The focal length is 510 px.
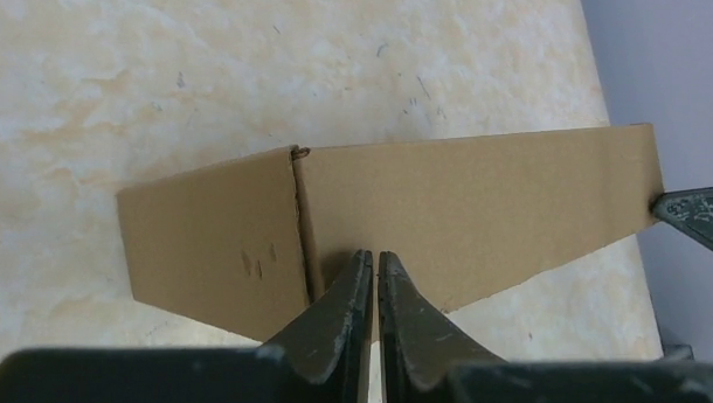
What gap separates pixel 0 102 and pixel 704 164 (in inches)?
30.44

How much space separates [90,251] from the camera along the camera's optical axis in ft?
0.90

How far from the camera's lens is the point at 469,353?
0.258 feet

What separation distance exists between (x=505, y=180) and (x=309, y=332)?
5.30 inches

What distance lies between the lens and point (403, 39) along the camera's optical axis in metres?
0.46

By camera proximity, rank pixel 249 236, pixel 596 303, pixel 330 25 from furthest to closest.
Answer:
pixel 596 303
pixel 330 25
pixel 249 236

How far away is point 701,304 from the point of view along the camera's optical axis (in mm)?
680

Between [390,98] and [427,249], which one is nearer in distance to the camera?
[427,249]

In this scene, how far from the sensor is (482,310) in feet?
1.49

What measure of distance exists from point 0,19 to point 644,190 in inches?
14.43

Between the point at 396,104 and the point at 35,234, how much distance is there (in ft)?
0.93

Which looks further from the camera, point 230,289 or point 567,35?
point 567,35

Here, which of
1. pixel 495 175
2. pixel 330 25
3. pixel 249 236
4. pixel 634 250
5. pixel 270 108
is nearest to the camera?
pixel 249 236

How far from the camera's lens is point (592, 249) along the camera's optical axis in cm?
24.0

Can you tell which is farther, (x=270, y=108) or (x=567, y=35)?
(x=567, y=35)

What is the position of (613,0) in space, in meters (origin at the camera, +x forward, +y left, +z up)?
(0.753, -0.394, 0.308)

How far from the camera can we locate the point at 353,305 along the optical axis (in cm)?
10.1

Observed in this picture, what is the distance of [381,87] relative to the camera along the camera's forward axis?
431 millimetres

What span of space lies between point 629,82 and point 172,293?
74.2 centimetres

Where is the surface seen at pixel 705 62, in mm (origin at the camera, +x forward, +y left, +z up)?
(661, -473, 188)

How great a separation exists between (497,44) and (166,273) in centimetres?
45.2

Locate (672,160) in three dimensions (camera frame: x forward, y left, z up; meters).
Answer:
(0.700, -0.450, 0.058)

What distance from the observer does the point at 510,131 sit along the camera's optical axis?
53.6cm
